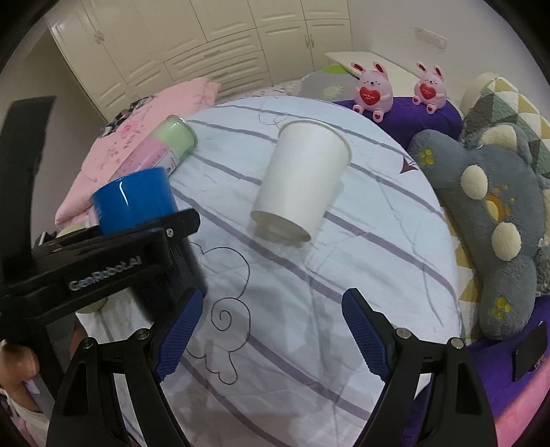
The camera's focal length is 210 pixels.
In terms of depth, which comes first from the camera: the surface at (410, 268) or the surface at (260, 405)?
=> The surface at (260, 405)
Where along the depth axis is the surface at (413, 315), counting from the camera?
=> 13.1 cm
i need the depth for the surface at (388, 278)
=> 15.0 cm
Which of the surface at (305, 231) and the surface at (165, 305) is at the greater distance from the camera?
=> The surface at (305, 231)
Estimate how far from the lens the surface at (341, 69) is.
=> 87.6 cm
